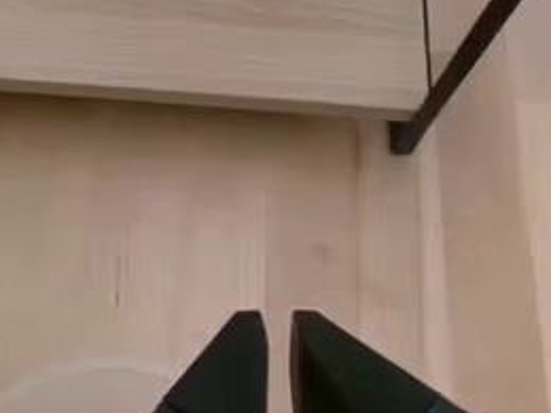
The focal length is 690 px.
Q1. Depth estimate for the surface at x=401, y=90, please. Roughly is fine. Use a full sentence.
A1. Seen from the camera, the surface at x=401, y=90 lies at a depth of 0.35 metres.

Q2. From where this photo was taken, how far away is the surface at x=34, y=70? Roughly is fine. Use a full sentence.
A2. From the lens, the surface at x=34, y=70 is about 0.33 metres away.

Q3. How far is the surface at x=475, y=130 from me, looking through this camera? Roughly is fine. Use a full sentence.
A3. From the viewpoint of this photo, the surface at x=475, y=130 is 0.40 metres away.

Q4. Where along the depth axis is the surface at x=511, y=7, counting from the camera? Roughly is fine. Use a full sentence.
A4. The distance from the camera to the surface at x=511, y=7 comes out to 0.27 metres.

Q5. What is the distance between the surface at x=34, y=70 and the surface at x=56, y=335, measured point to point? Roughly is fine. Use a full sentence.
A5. The 3D distance between the surface at x=34, y=70 and the surface at x=56, y=335 comes to 0.13 metres.

